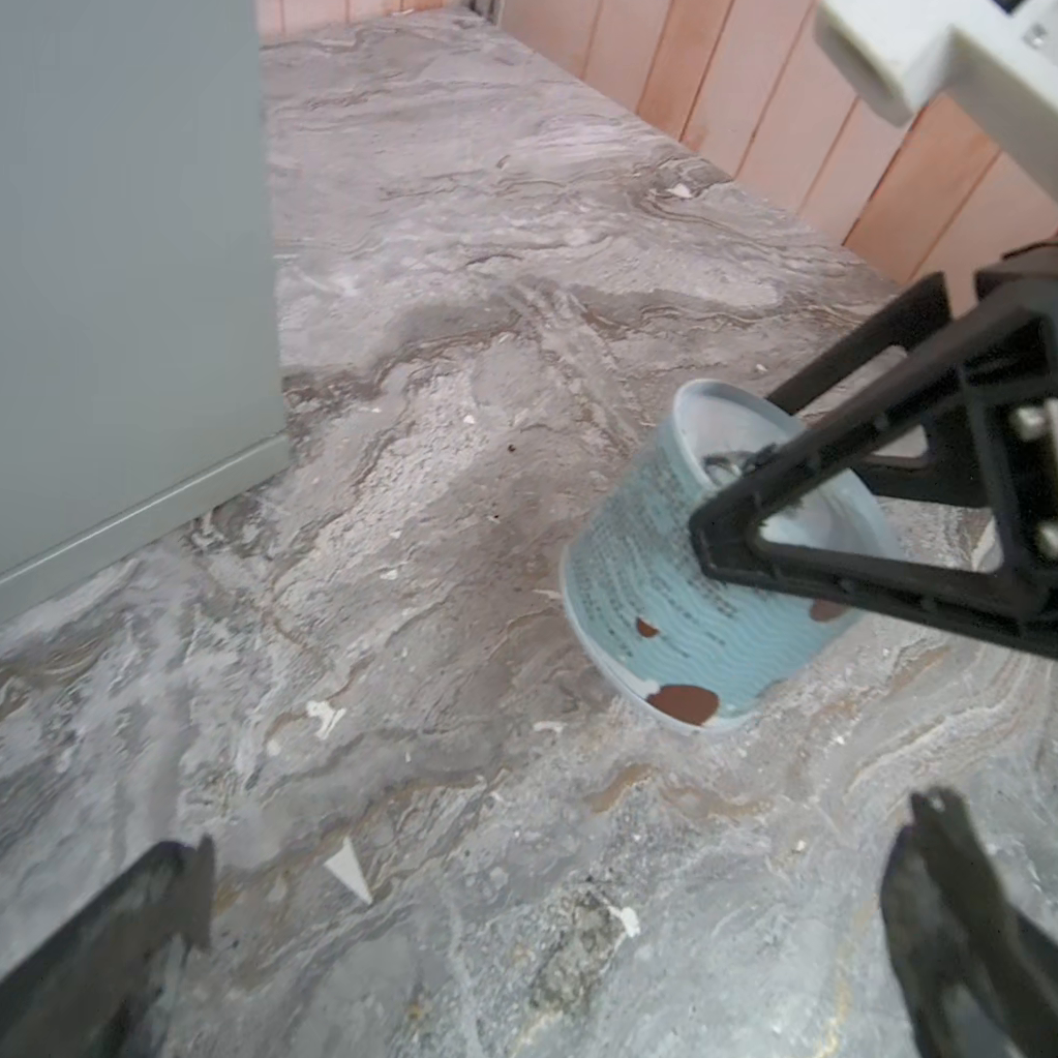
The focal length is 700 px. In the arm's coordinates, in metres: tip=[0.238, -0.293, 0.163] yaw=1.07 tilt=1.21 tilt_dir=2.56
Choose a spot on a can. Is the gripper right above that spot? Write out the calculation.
Can: pixel (691, 641)
Where the gripper would land: (423, 1021)
Offset right in the picture ≈ 0.051 m
Offset up in the picture ≈ 0.063 m
Picture right, in the arm's axes = (cos(yaw), sin(yaw)) = (cos(1.07), sin(1.07)) = (0.480, 0.877)
Picture up, in the arm's axes = (-sin(yaw), cos(yaw)) = (-0.877, 0.480)
Move = offset right × picture right + offset up × picture up = 0.051 × (0.480, 0.877) + 0.063 × (-0.877, 0.480) = (-0.031, 0.075) m
New position = tip + move = (0.238, -0.293) + (-0.031, 0.075) = (0.207, -0.218) m
Distance to move = √((-0.031)² + 0.075²) = 0.081 m
Lined up (within 0.02 m)? 0.081 ≥ 0.02, so no
